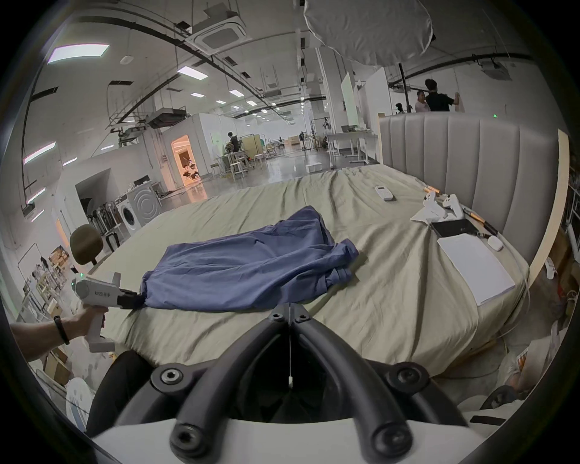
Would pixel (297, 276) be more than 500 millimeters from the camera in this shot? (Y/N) N
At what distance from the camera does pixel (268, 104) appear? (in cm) That's 590 centimeters.
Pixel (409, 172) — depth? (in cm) Pixel (409, 172) sits about 75 centimeters away.
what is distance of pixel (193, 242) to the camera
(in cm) About 56 centimeters.
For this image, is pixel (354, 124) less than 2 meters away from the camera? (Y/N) N
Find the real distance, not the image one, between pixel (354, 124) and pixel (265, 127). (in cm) Roughly 442 centimeters in a straight line.
